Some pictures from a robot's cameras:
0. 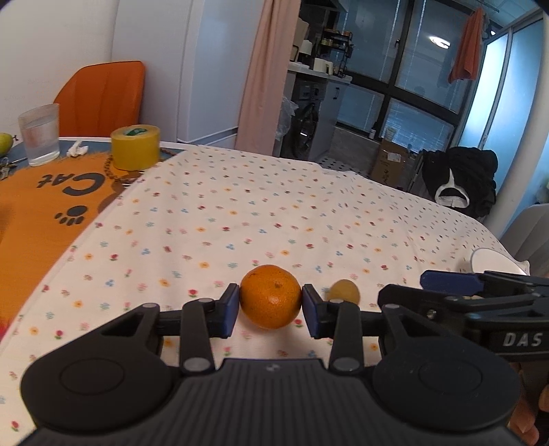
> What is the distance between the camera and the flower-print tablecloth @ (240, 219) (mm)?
Around 279 millimetres.
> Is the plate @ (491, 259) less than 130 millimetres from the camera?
nope
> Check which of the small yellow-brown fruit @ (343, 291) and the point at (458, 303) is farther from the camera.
The small yellow-brown fruit @ (343, 291).
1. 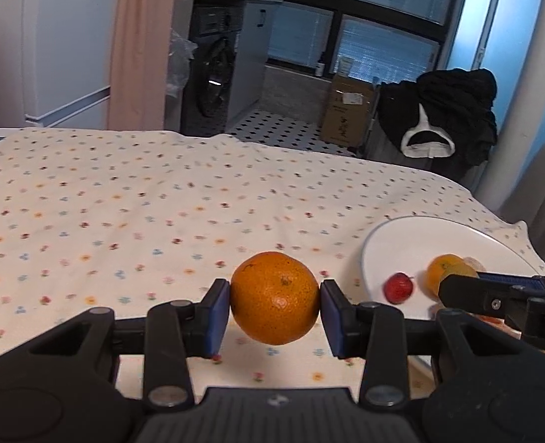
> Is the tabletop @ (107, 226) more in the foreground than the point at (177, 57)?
yep
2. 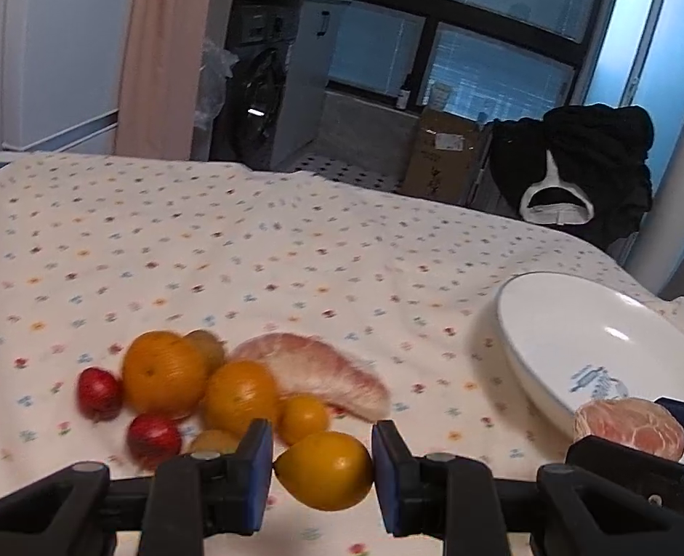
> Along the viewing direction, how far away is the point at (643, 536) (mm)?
63 millimetres.
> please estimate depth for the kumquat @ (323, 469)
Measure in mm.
Approximately 137 millimetres.
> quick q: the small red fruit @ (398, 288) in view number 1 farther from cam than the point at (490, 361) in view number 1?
yep
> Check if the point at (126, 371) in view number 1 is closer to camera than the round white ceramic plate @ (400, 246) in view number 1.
yep
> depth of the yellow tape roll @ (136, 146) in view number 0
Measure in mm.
Roughly 313 millimetres from the viewpoint.
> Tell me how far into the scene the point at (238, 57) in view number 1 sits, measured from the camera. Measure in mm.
Looks like 2037 millimetres.
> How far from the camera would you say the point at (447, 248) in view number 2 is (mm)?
The depth is 499 millimetres.
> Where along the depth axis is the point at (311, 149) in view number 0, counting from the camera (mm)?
Somewhere near 2121 millimetres.
